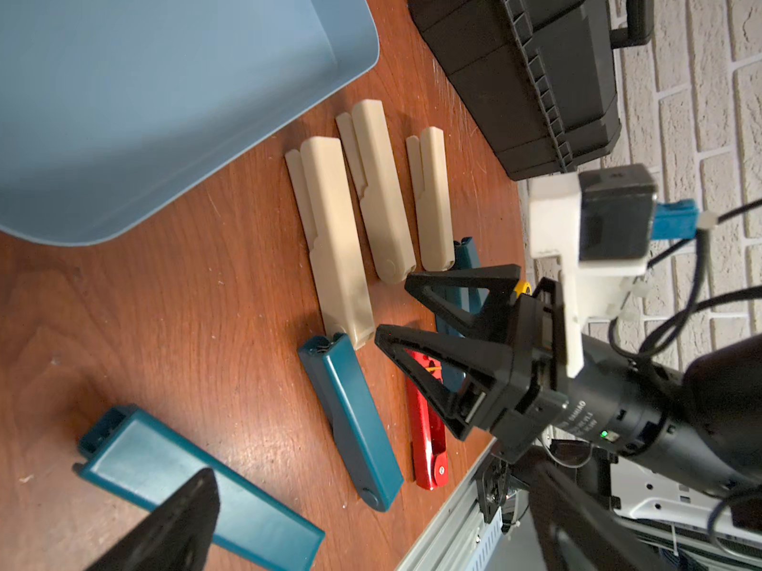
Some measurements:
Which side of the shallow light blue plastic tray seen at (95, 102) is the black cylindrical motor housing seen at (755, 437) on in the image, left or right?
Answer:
right
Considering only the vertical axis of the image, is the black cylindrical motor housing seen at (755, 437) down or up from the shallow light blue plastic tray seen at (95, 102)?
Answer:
down
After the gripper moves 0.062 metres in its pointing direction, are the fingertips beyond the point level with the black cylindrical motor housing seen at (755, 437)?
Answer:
yes
